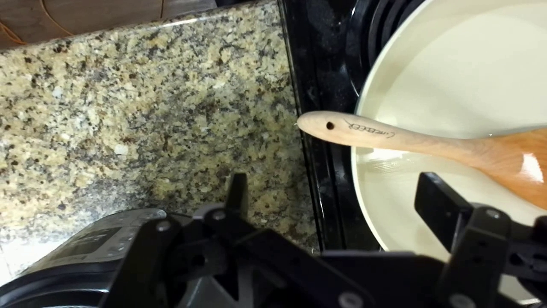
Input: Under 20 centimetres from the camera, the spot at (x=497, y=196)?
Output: No
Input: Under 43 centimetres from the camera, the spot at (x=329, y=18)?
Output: Yes
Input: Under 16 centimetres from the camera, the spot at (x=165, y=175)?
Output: No
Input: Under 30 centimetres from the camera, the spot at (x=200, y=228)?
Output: Yes
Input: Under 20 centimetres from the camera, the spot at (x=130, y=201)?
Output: No
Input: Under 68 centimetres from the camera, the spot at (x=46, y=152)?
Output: Yes
